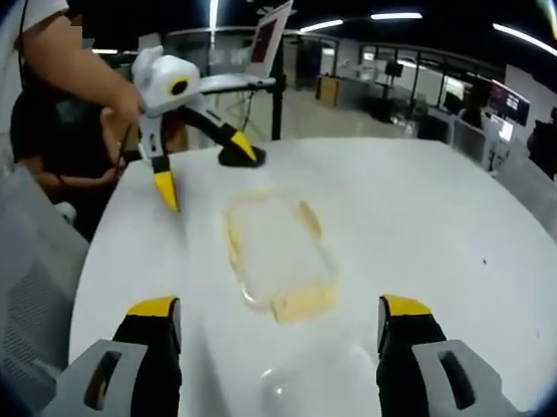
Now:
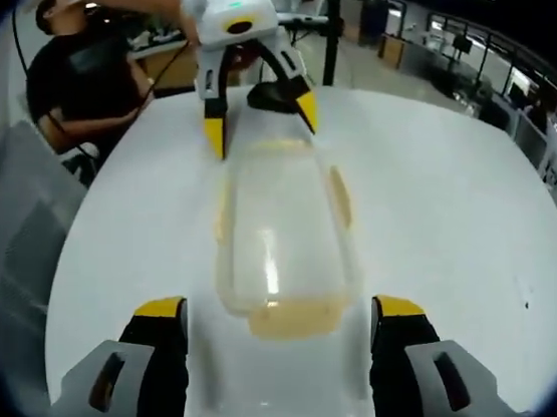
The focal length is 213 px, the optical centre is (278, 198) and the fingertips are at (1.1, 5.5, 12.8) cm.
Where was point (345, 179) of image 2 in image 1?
[311, 209]
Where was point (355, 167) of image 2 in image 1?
[320, 199]
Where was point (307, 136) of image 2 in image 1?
[273, 183]
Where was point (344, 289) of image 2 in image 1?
[330, 278]
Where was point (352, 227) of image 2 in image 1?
[324, 238]
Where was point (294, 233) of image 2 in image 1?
[284, 249]
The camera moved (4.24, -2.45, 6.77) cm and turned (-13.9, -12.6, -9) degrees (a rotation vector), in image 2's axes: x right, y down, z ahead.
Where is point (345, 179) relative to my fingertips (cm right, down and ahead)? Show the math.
Same point in image 1: (311, 209)
Lens distortion: too large to triangulate
Depth by eye ≈ 22.5 cm
Right of the camera ≈ 7.4 cm
Down from the camera ≈ -2.0 cm
From the fingertips = (right, down, depth) - fingertips = (7.4, -2.0, 22.5) - (1.1, 5.5, 12.8) = (6.3, -7.5, 9.7) cm
Is that point where the fingertips would close? no
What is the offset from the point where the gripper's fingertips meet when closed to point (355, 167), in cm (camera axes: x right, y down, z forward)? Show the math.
Same point in image 1: (320, 199)
Lens distortion: too large to triangulate
Depth by eye ≈ 23.8 cm
Right of the camera ≈ 9.2 cm
Down from the camera ≈ -3.6 cm
From the fingertips = (right, down, depth) - fingertips = (9.2, -3.6, 23.8) - (1.1, 5.5, 12.8) = (8.1, -9.1, 11.0) cm
Is that point where the fingertips would close? no
